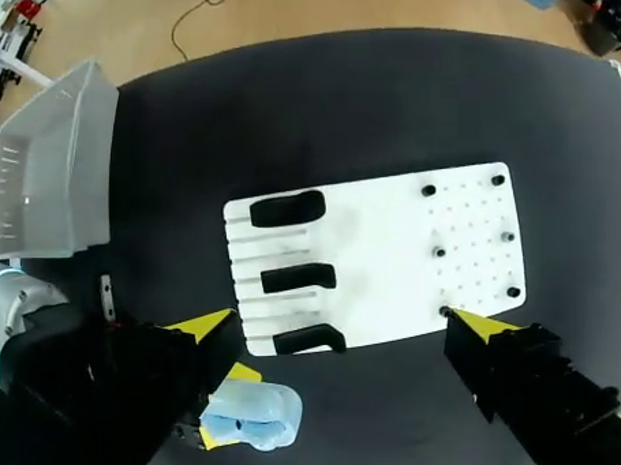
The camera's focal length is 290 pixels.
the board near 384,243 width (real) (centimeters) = 15.8
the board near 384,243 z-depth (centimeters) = 26.8
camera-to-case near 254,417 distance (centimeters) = 8.8
